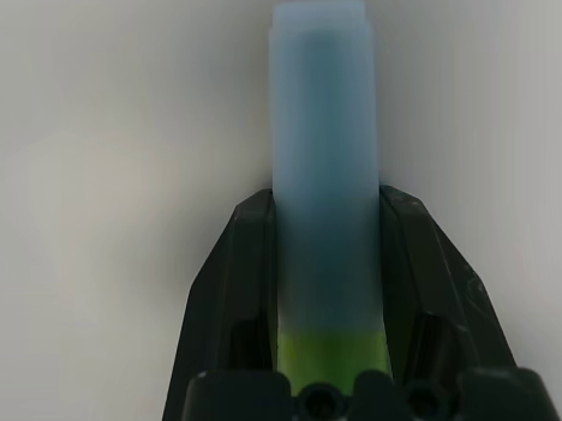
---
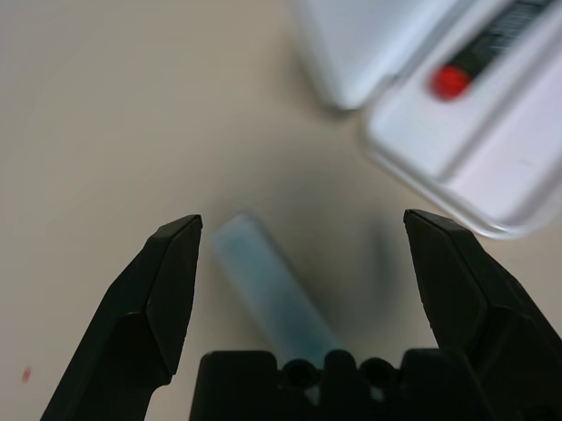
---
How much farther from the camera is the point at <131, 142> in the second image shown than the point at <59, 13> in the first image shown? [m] 0.067
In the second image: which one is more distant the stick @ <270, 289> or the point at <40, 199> point at <40, 199>
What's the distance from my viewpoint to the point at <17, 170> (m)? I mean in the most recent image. 0.212
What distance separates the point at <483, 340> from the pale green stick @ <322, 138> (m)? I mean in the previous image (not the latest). 0.055
